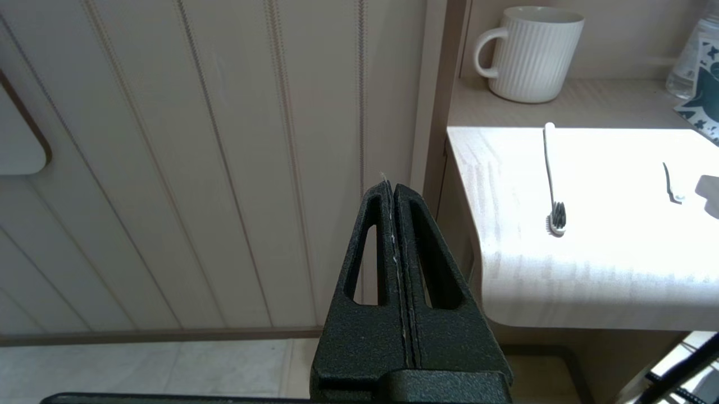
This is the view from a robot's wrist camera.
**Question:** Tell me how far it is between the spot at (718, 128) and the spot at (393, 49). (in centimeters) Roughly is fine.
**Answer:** 38 cm.

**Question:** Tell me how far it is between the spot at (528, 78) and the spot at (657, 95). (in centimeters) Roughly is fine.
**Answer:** 19 cm.

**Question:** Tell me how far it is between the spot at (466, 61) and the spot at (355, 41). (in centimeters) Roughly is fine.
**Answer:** 17 cm.

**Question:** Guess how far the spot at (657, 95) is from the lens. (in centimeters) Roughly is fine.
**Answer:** 48 cm.

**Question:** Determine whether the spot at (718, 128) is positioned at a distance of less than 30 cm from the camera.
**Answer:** No.

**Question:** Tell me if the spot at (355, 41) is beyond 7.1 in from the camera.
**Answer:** Yes.

